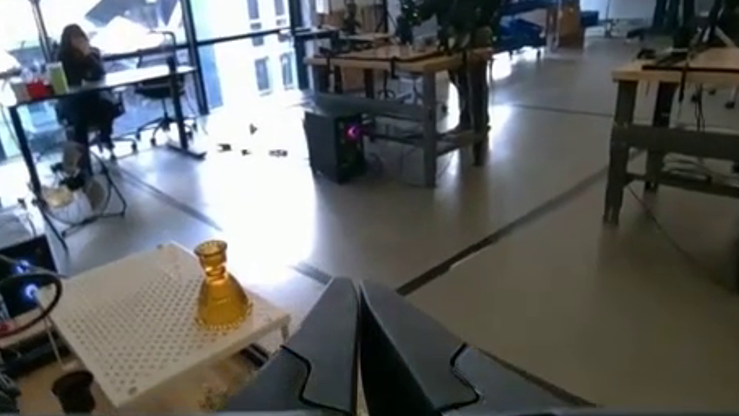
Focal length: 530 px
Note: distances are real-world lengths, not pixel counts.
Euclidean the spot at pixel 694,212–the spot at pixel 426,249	1.50 m
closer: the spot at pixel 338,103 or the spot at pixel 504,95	the spot at pixel 338,103
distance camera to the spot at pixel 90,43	3.70 m
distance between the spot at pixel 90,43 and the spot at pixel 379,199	2.40 m
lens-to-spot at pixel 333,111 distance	3.84 m
